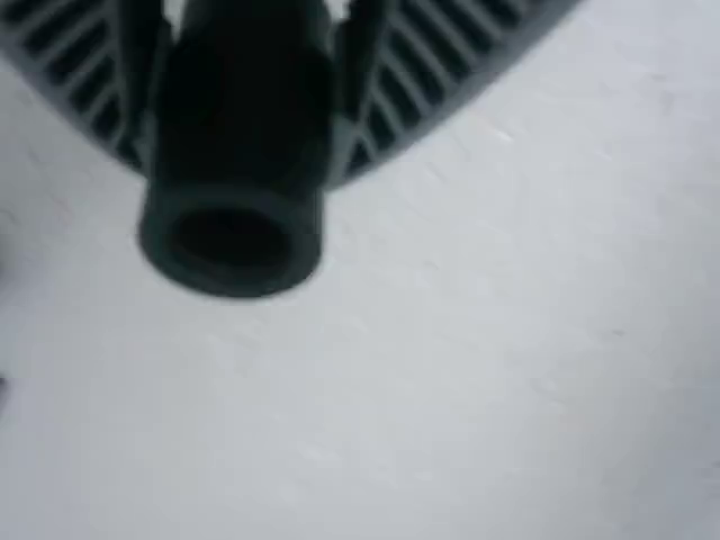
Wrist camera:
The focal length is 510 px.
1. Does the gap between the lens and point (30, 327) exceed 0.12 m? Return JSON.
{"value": true}
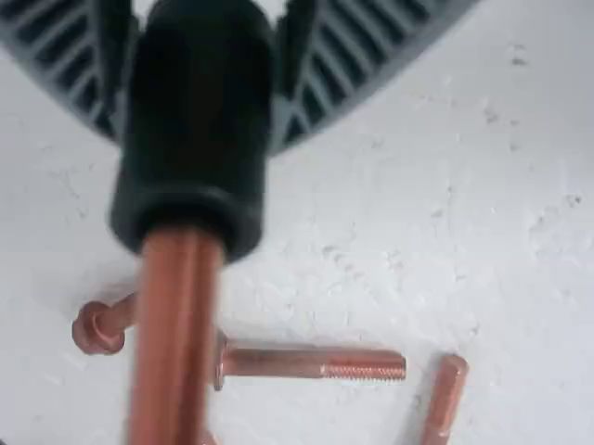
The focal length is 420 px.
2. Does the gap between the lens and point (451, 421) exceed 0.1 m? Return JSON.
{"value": true}
